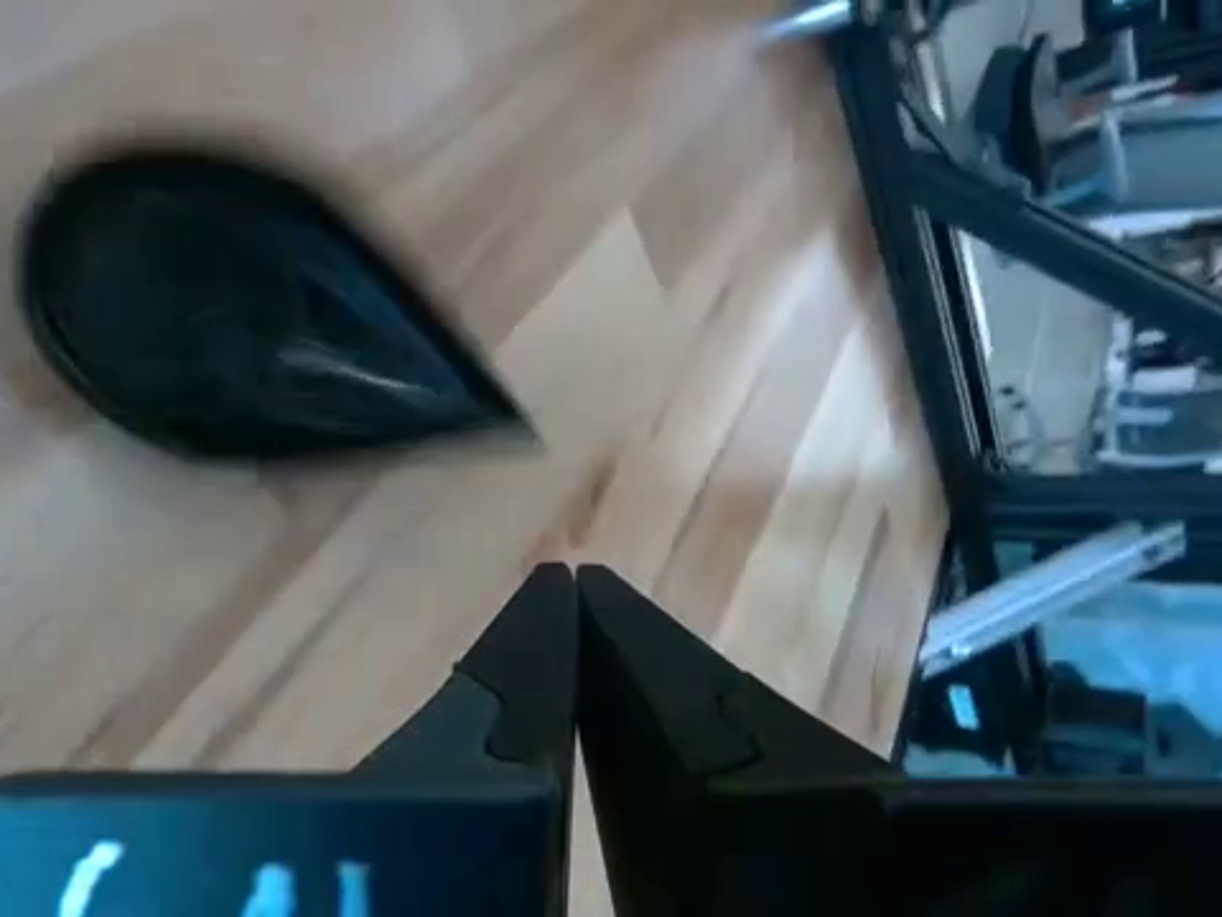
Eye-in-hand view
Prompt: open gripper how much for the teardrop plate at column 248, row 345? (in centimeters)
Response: 5.0

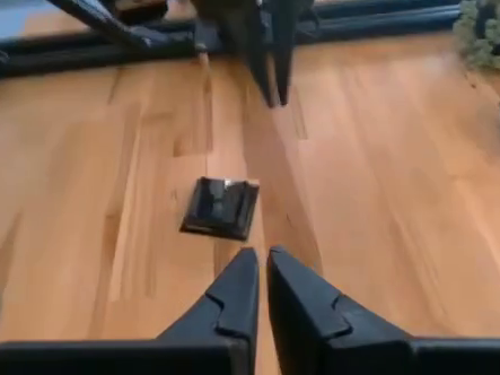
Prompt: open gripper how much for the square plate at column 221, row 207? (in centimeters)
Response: 6.2

